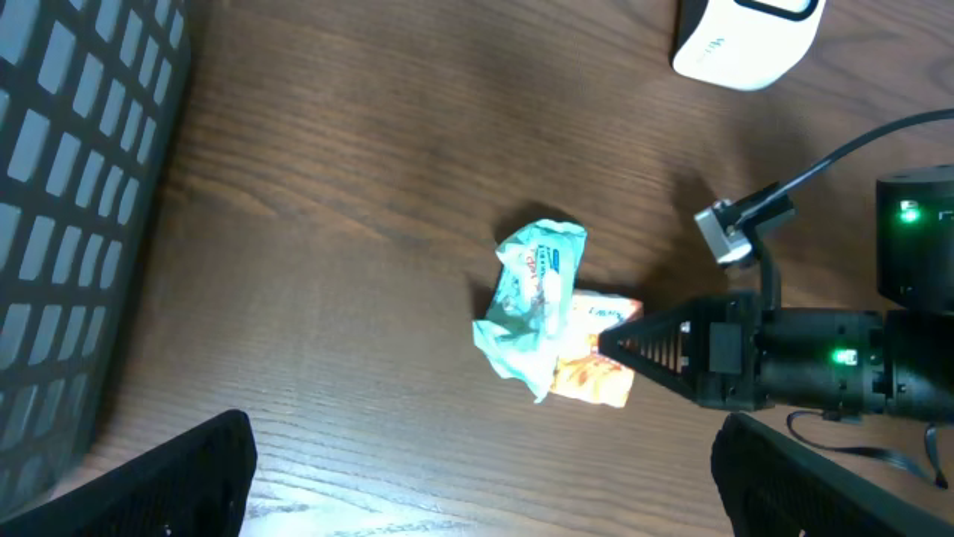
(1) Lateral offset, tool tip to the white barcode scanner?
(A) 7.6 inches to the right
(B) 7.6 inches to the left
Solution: (A)
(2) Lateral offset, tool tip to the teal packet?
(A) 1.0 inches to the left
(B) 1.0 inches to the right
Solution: (B)
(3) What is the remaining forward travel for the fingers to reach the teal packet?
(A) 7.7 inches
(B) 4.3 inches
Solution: (A)
